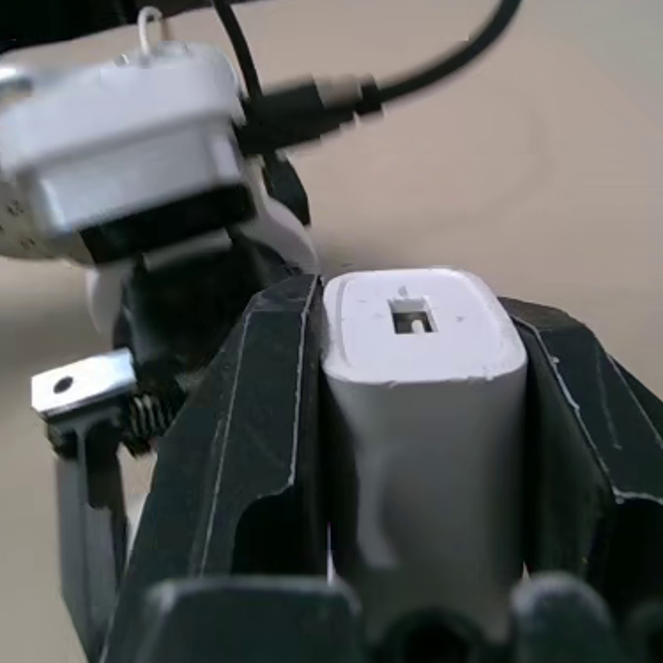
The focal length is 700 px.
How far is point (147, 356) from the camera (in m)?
0.164
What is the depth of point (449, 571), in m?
0.075
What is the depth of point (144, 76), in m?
0.135
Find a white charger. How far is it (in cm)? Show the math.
Pixel: (423, 358)
Edge pixels: (331, 454), (520, 454)
Apparent span = 520 - 331 = 189 px
Actual span ~ 2.0 cm
Distance = focal length * actual span / apparent span = 700 * 2.0 / 189 = 7.4 cm
